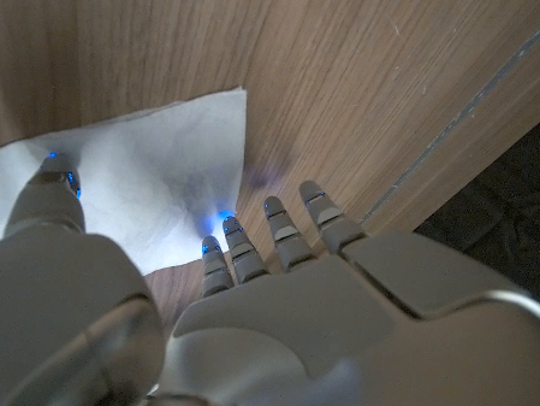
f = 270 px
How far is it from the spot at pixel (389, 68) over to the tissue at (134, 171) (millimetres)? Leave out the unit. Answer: 185
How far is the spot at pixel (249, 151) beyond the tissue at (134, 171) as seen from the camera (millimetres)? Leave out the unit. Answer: 46
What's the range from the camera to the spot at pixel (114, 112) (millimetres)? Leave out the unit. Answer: 119
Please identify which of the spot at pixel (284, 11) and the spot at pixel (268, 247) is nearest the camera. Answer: spot at pixel (284, 11)
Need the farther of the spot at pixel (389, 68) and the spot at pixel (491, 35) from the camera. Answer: spot at pixel (491, 35)
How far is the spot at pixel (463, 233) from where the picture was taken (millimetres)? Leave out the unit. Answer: 564
